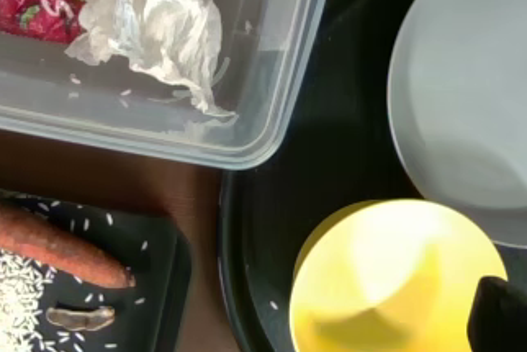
- If we only count the gripper's forward direction, how far is the yellow bowl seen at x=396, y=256 from the fingertips?
- about 184mm
- So is the yellow bowl left of the fingers, or right of them?
- right
